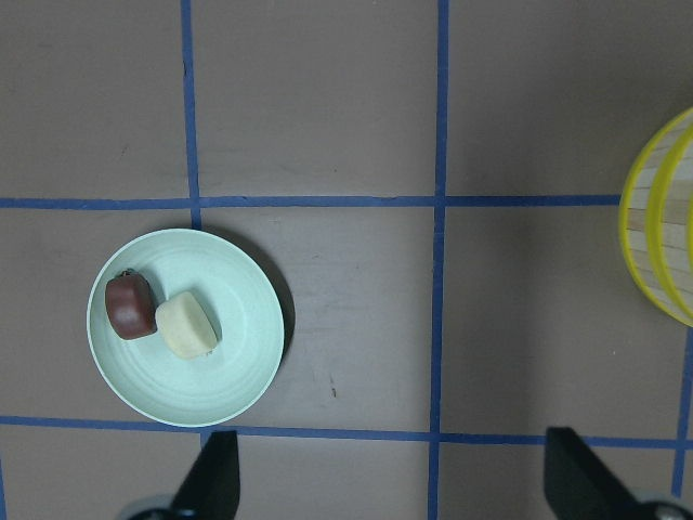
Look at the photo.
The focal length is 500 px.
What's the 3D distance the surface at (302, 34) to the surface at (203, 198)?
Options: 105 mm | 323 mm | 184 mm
184 mm
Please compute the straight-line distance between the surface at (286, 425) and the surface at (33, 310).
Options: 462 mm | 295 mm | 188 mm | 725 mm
295 mm
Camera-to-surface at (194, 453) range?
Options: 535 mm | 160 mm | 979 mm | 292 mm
535 mm
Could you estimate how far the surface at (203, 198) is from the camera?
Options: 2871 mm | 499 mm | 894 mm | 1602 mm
499 mm
